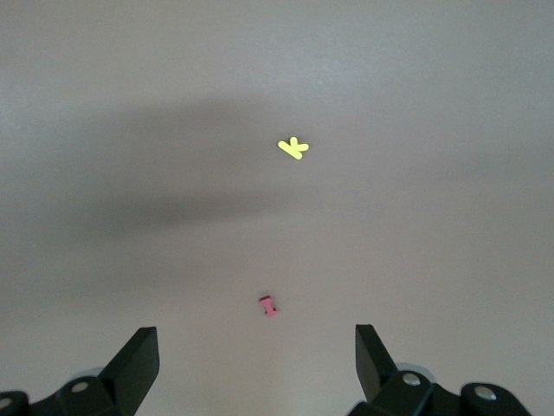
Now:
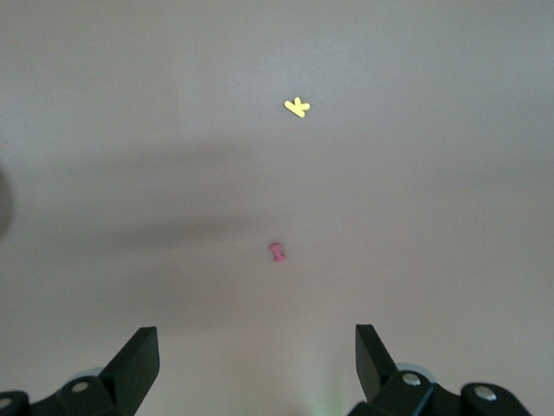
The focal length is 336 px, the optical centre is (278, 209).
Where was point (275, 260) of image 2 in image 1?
[266, 314]
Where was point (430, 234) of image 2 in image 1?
[446, 289]
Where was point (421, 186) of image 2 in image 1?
[437, 237]
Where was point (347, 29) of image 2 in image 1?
[356, 56]
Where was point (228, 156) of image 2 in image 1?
[211, 202]
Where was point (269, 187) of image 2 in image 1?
[260, 236]
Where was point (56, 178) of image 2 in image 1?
[16, 223]
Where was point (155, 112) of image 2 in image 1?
[126, 152]
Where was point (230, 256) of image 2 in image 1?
[215, 309]
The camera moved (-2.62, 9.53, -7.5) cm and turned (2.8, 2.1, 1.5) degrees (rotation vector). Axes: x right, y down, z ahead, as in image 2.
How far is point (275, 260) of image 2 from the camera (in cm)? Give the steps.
Match in image 1: (266, 314)
Lens distortion: small
Corrected for the turn = (266, 314) rotated by (-2.8, -2.1, -1.5) degrees = (256, 333)
Disparity in y = 333 - 260 = 73 px
Pixels from centre = 333 - 209 = 124 px
Depth = (focal length * move down - pixels from centre * move ahead) / disparity = (336 * 9.53 - 124 * (-7.5)) / 73 = (3202.08 - (-930)) / 73 = 4132.08 / 73 = 56.6 cm
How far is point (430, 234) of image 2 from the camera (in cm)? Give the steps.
Match in image 1: (446, 289)
Lens distortion: small
Corrected for the turn = (446, 289) rotated by (-2.8, -2.1, -1.5) degrees = (435, 301)
Disparity in y = 301 - 234 = 67 px
Pixels from centre = 301 - 209 = 92 px
Depth = (focal length * move down - pixels from centre * move ahead) / disparity = (336 * 9.53 - 92 * (-7.5)) / 67 = (3202.08 - (-690)) / 67 = 3892.08 / 67 = 58.1 cm
